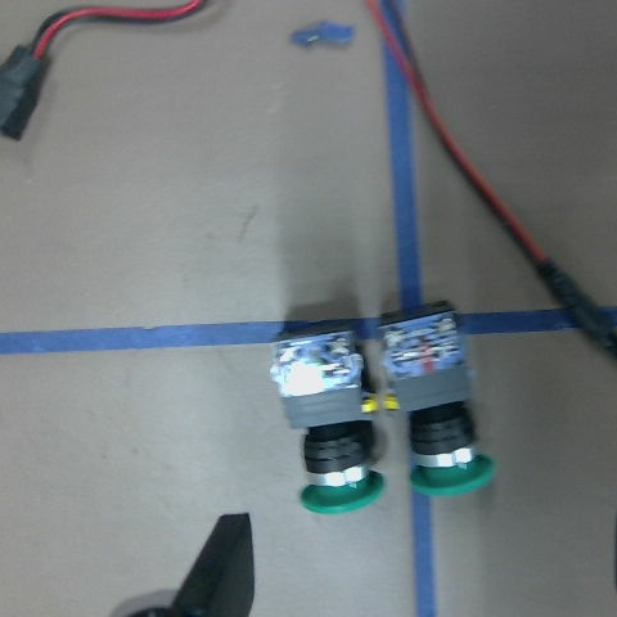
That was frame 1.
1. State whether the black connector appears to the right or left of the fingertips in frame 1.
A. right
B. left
B
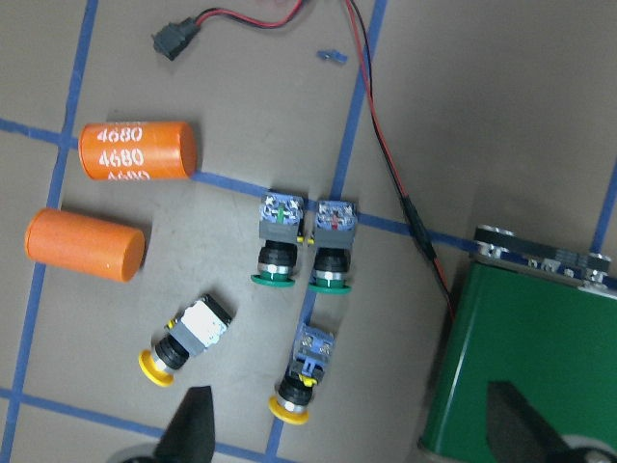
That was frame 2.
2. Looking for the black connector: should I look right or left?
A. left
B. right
A
